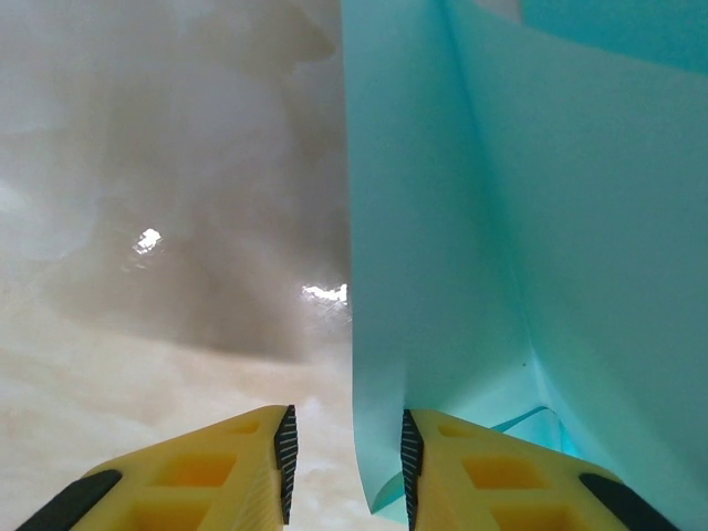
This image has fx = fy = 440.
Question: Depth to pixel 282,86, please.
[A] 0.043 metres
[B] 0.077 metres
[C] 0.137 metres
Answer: [B]

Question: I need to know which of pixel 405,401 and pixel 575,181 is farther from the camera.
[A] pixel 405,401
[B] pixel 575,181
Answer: [A]

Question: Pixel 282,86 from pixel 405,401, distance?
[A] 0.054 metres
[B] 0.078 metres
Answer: [B]

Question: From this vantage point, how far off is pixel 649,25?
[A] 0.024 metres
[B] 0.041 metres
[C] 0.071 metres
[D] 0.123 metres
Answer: [C]

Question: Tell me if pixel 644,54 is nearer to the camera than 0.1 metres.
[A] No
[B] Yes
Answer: [B]

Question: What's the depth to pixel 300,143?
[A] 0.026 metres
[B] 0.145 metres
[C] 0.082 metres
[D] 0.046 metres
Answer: [C]

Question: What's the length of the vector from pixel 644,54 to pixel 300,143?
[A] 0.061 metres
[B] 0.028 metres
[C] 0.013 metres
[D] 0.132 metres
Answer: [A]

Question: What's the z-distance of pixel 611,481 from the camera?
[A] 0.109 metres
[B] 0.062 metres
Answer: [B]

